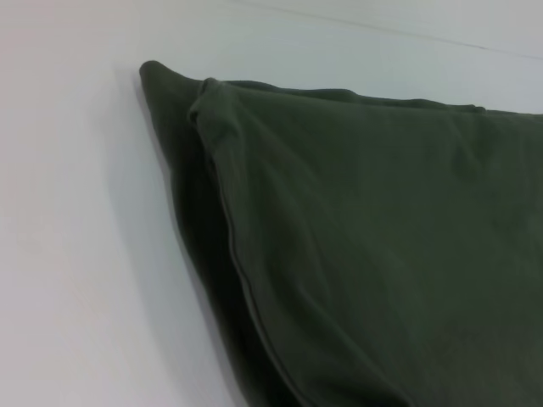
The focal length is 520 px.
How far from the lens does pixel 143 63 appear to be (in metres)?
0.274

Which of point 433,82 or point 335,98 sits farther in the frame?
point 433,82

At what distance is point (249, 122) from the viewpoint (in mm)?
275

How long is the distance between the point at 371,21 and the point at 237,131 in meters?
0.221

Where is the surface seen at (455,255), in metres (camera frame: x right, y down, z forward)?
(0.109, 0.028, 0.299)

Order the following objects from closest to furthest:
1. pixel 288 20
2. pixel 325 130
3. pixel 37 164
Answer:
pixel 37 164, pixel 325 130, pixel 288 20

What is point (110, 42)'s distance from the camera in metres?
0.280

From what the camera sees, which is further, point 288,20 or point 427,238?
point 288,20

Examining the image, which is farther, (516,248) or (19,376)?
(516,248)

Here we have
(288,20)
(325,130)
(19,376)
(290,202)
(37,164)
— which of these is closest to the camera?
(19,376)

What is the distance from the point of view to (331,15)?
40.2cm

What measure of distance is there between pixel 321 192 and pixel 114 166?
10.8cm

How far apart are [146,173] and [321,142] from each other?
0.107m

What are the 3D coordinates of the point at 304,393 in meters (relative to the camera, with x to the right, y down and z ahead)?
(0.015, 0.074, 0.206)

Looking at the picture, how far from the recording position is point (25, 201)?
0.208 metres

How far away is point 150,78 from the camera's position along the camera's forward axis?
0.881 ft

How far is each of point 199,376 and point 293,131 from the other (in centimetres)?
14.8

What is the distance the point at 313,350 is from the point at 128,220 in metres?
0.096

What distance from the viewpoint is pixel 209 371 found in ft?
0.659

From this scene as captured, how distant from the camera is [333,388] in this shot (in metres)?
0.211

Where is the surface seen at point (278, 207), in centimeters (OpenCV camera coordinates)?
(0.6, 0.0, 25.2)

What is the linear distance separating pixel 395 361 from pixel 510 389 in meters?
0.072

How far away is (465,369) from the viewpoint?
25.2cm
